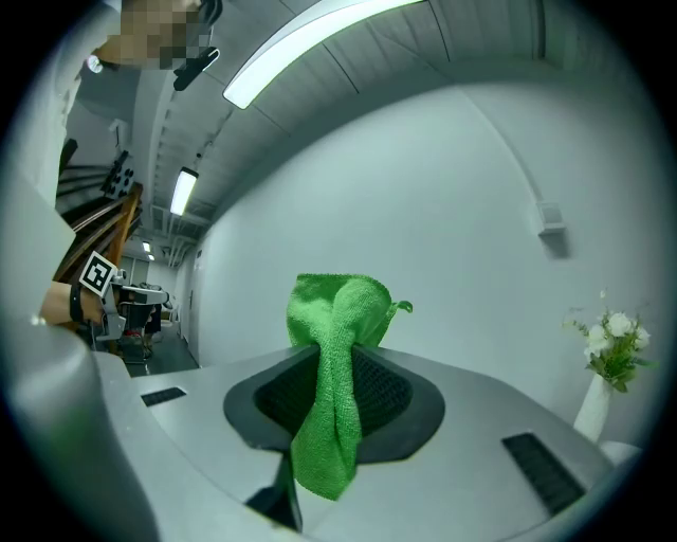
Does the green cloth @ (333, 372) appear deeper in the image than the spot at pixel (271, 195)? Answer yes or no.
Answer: No
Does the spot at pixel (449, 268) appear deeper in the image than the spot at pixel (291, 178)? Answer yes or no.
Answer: No
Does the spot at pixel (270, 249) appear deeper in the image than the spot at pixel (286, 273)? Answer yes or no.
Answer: Yes
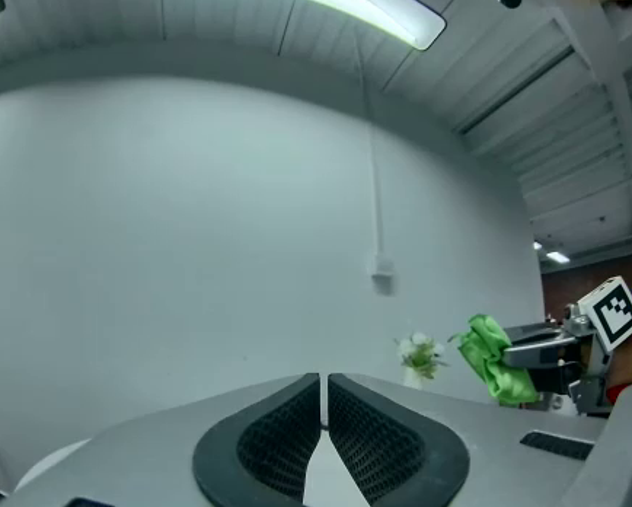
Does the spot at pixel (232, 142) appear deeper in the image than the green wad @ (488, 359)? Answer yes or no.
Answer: Yes
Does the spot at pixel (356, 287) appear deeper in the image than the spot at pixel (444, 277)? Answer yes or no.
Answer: No
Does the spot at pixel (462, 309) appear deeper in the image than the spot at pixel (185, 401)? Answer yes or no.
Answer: Yes
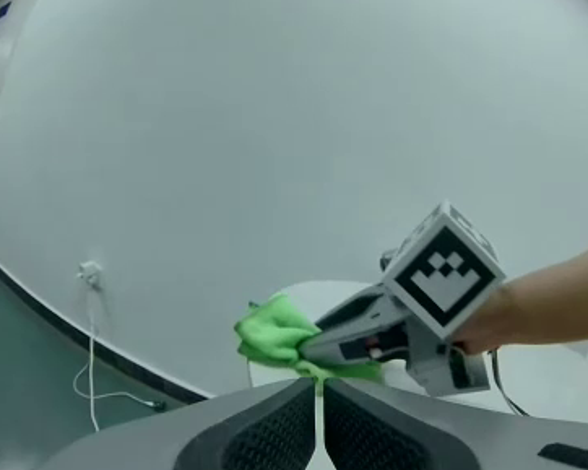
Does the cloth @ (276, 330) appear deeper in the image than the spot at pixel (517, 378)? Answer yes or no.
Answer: No
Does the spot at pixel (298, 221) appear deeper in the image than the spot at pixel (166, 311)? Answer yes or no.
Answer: No
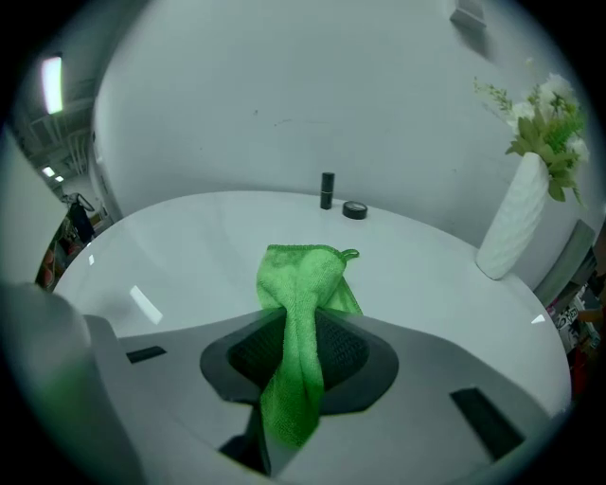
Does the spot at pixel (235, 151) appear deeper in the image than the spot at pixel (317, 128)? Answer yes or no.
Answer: Yes
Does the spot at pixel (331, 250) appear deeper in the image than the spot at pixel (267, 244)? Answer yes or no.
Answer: No
